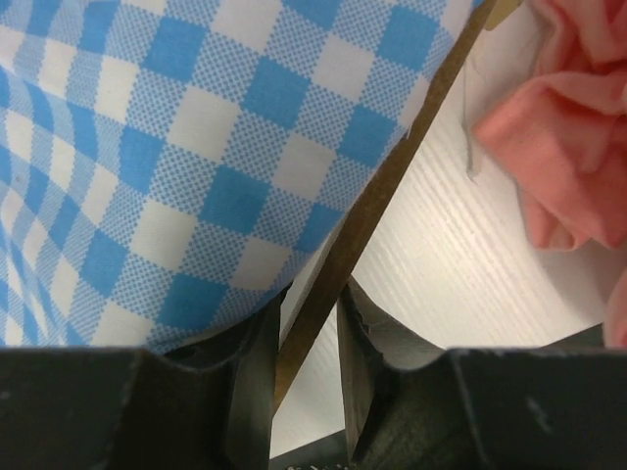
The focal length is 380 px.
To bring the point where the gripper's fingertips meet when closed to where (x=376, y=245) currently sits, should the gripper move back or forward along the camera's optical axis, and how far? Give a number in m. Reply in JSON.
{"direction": "forward", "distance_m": 0.088}

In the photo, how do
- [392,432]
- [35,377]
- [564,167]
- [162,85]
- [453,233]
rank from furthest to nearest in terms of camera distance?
[453,233] > [564,167] > [162,85] > [392,432] > [35,377]

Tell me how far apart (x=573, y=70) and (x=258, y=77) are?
17.4 cm

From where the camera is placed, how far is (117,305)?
0.275 ft

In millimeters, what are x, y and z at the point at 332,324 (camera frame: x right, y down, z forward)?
(13, 60, 258)

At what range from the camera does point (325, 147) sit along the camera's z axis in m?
0.081

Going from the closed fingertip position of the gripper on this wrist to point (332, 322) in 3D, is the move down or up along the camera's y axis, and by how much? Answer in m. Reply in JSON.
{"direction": "down", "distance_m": 0.041}

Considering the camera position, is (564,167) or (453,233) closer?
(564,167)

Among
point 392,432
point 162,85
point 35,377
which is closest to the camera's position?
point 35,377

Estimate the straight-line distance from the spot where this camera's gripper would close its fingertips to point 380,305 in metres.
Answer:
0.111

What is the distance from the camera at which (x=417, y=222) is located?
22.9 cm

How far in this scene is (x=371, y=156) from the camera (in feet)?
0.279

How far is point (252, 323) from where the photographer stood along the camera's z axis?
0.094 metres

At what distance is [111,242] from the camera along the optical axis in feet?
0.272

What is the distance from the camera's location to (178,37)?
0.235 feet

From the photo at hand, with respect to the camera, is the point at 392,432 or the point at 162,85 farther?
the point at 162,85

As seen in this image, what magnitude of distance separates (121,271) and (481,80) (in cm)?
19.9

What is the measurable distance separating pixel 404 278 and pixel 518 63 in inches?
5.27

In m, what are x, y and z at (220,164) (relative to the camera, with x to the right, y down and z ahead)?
(-0.019, -0.014, 0.077)

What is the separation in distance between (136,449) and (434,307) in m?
0.232

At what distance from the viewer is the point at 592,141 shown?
0.580 ft

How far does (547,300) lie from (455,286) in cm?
5.4

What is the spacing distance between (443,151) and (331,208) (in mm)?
151

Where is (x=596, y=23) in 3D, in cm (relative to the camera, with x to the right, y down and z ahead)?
(12.2, -9.2, 16.3)

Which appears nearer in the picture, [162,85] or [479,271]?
[162,85]

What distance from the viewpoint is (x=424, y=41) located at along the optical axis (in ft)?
0.259

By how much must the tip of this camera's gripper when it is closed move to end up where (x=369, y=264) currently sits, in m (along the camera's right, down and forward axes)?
(0.037, 0.001, 0.092)
